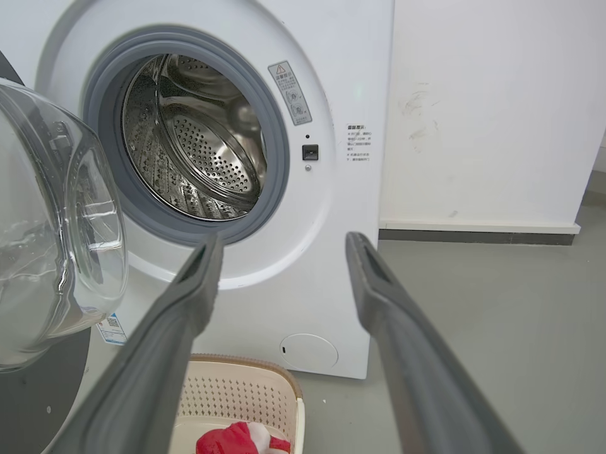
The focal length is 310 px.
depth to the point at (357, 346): 0.59 m
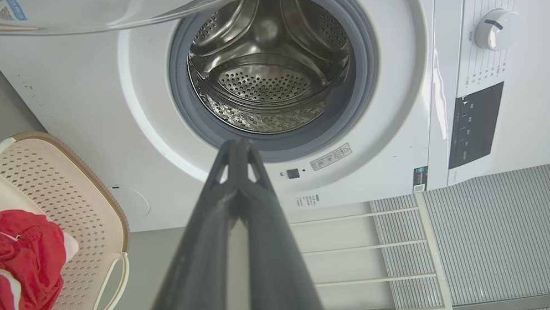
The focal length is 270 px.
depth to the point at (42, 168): 0.42 m
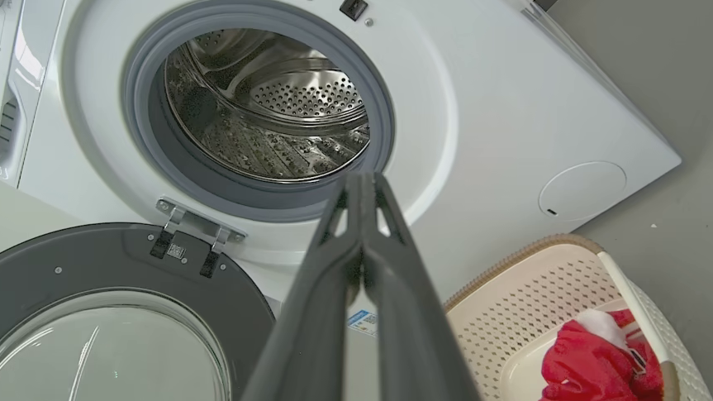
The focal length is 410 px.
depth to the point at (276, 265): 0.70 m
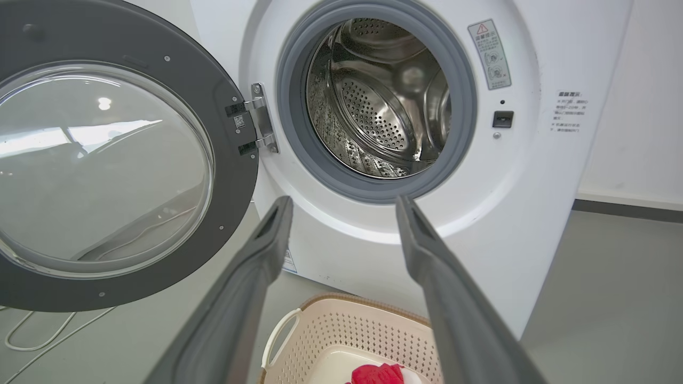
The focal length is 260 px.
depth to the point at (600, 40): 0.25 m
